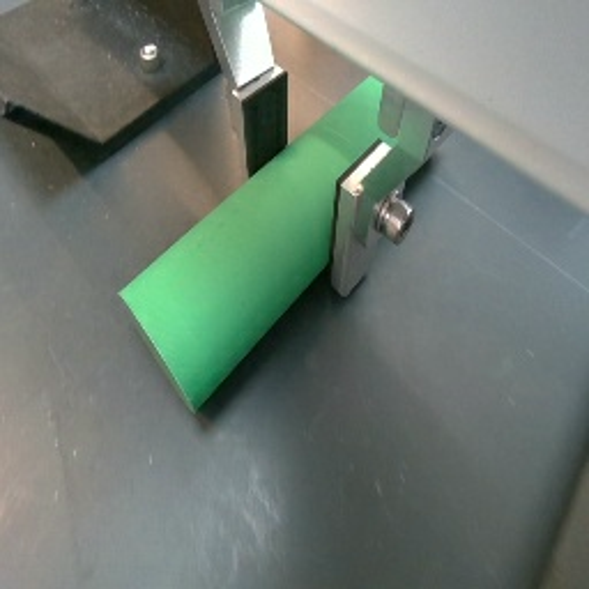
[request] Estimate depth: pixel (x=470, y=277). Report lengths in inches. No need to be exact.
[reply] It's about 6 in away.
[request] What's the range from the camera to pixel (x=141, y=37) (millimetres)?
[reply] 204 mm.
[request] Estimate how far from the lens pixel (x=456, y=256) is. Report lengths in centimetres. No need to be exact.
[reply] Estimated at 15 cm.
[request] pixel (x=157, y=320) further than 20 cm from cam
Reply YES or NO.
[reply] NO.
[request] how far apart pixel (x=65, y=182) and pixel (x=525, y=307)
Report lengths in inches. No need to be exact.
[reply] Around 8 in.
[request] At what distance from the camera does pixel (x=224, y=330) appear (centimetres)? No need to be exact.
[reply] Maybe 11 cm.
